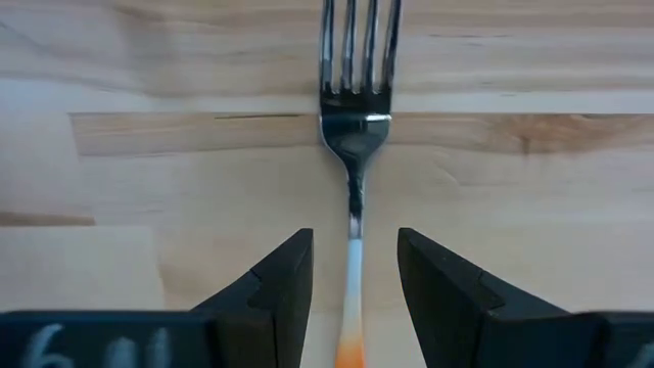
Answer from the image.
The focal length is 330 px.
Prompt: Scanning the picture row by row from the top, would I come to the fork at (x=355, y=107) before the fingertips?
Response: yes

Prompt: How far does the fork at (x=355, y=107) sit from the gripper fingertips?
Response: 48 mm

